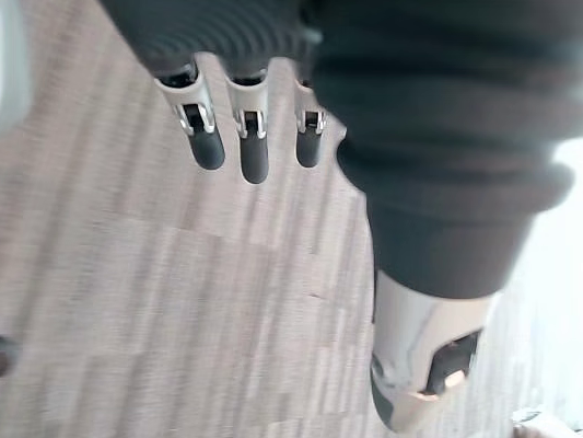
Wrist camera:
Input: From where this photo was taken, how far away is point (27, 141) (millimetres)?
Output: 513 millimeters
Input: How much distance separates the camera from point (268, 195) (millimetres)?
Output: 768 millimeters
Input: Estimate the camera's range to point (270, 357). Report lengths in millimetres.
Output: 772 millimeters
Input: Of the two, point (200, 126) and point (268, 411), which one is farther back?
Output: point (268, 411)
Input: Depth of point (187, 107) from the viewer (millimetres)?
Output: 145 millimeters
